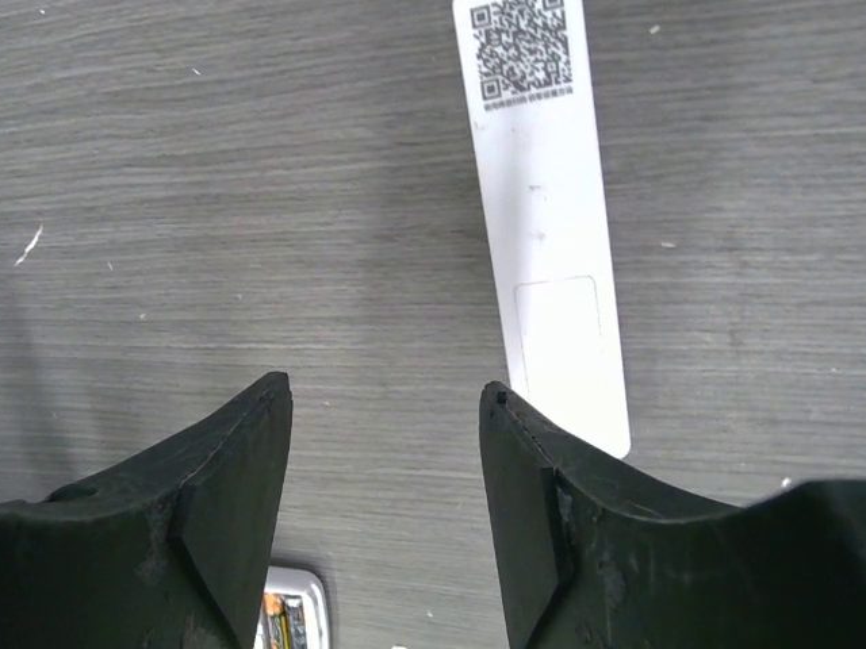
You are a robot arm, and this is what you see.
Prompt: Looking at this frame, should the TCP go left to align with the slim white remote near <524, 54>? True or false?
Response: false

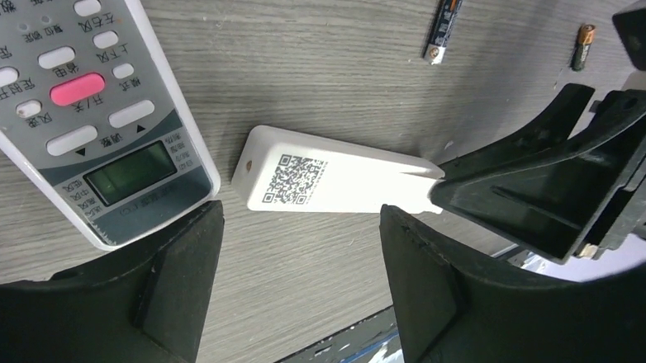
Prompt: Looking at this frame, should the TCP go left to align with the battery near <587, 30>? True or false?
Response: false

